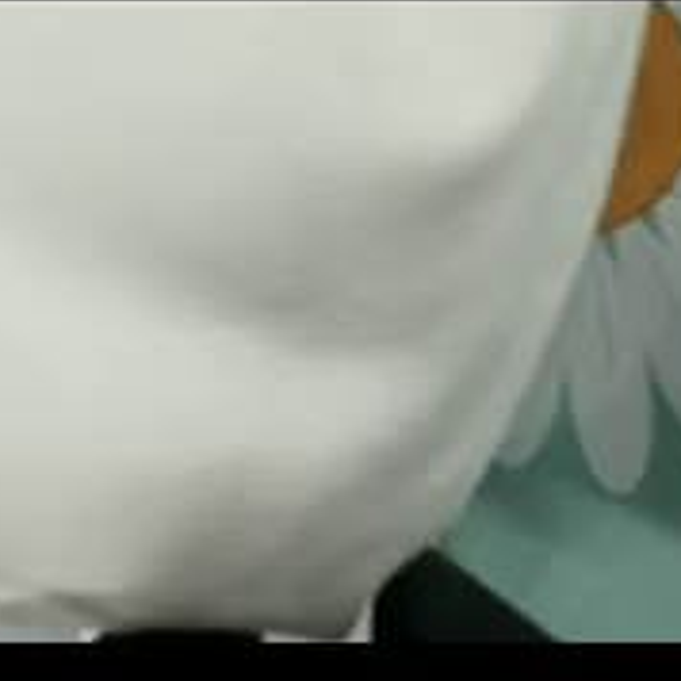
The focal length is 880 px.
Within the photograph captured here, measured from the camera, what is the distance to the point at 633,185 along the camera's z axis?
142 mm

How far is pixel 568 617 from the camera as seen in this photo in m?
0.166

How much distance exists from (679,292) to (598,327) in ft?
0.046

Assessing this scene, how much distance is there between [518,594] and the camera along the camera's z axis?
17.1 cm

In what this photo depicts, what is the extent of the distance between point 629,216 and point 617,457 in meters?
0.042

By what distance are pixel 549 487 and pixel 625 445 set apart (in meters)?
0.017

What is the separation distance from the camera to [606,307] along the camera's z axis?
0.149 m

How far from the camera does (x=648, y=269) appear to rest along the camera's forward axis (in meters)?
0.144

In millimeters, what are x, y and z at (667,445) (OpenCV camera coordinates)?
(55, 18, 150)

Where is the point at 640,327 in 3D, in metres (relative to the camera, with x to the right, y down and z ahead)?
(0.050, -0.002, 0.147)

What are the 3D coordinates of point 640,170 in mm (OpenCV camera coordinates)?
(47, -27, 141)

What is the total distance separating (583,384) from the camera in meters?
0.155

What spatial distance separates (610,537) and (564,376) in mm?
31

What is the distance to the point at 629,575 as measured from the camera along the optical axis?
158mm

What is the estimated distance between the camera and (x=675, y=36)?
134 mm

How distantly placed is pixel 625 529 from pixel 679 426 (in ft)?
0.073

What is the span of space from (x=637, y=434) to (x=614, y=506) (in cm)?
1.5

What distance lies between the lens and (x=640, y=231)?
14.3cm
